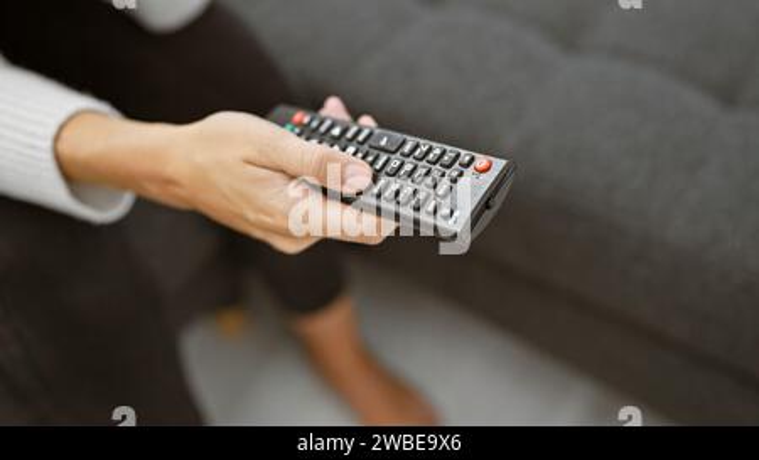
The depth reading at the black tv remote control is 23 inches.
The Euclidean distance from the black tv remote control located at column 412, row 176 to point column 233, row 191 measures 4 inches.
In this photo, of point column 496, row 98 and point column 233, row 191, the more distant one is point column 496, row 98.
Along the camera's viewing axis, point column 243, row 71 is 30 inches out.
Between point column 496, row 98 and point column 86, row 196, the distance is 12 inches.
